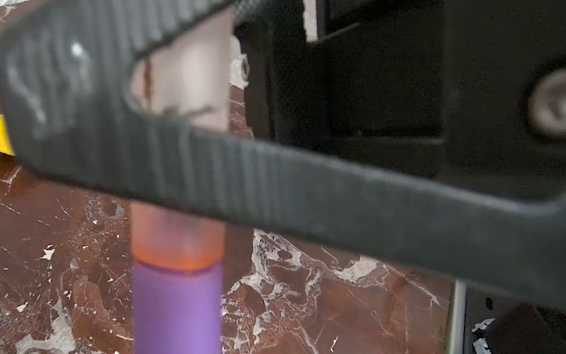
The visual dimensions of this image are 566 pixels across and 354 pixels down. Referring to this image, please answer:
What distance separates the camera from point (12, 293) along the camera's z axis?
0.775 ft

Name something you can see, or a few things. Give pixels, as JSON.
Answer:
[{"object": "pale pen cap", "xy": [179, 241]}]

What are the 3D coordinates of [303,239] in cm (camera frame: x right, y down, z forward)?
(0.2, 0.7, 4.9)

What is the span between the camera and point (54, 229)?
29.2 cm

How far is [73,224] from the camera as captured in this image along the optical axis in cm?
30.5

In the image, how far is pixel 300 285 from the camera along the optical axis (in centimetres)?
35.7

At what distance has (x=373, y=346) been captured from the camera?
1.108 feet

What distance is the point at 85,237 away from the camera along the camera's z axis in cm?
29.9

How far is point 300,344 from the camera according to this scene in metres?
0.308

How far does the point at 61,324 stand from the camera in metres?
0.236
